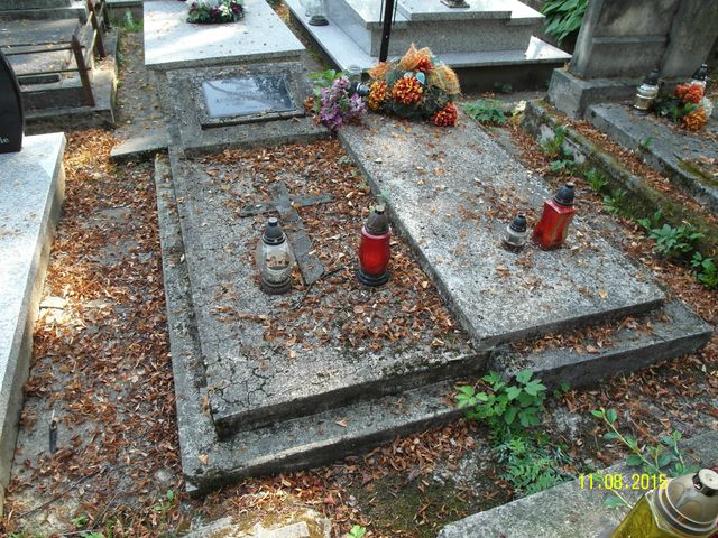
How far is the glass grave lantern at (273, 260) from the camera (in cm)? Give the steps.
Edges: (275, 216), (275, 294)
Real size ≈ 26.5 cm
Apparent size = 294 - 216 = 78 px
Focal length ≈ 500 px
Distance from the camera = focal length × real size / apparent size = 500 × 26.5 / 78 = 169.9 cm
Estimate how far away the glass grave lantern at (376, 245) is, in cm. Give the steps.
Edges: (377, 205), (373, 286)
Real size ≈ 28.6 cm
Apparent size = √((377 - 373)² + (286 - 205)²) = 81 px
Distance from the camera = focal length × real size / apparent size = 500 × 28.6 / 81 = 176.5 cm
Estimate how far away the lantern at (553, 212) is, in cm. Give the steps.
Edges: (569, 183), (543, 249)
Real size ≈ 28.0 cm
Apparent size = √((569 - 543)² + (249 - 183)²) = 71 px
Distance from the camera = focal length × real size / apparent size = 500 × 28.0 / 71 = 197.2 cm
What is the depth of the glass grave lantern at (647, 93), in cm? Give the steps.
Edges: (657, 71), (637, 110)
Real size ≈ 23.4 cm
Apparent size = √((657 - 637)² + (110 - 71)²) = 44 px
Distance from the camera = focal length × real size / apparent size = 500 × 23.4 / 44 = 265.9 cm
